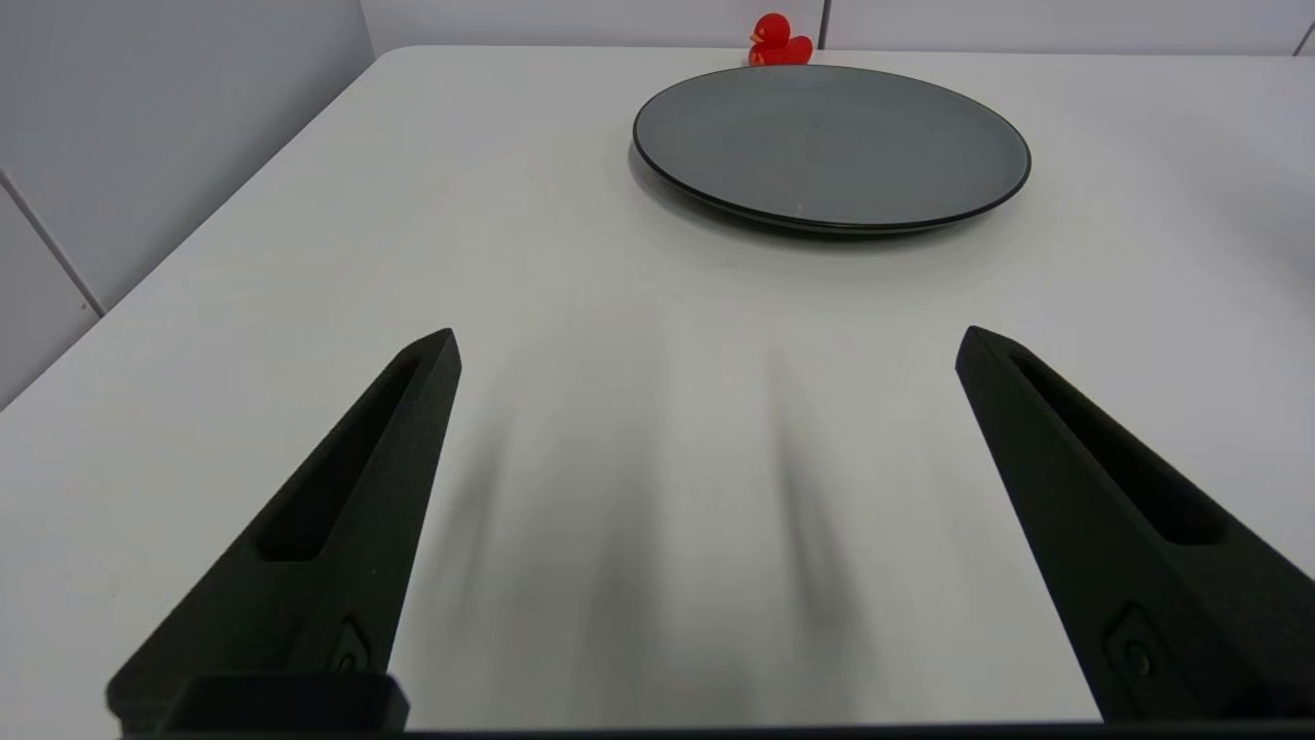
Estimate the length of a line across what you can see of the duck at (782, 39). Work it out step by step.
Physical size ≈ 4.7 cm
Edges: (751, 39), (810, 39)
Size in the image = 810 - 751 = 59 px
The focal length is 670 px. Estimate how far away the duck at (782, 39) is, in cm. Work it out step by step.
Distance = focal length × physical size / size in the image = 670 × 4.7 / 59 = 53.4 cm
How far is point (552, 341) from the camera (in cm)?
28.4
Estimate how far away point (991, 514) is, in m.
0.220
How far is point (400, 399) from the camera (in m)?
0.101
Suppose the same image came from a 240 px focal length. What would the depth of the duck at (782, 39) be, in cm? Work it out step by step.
Distance = focal length × physical size / size in the image = 240 × 4.7 / 59 = 19.1 cm
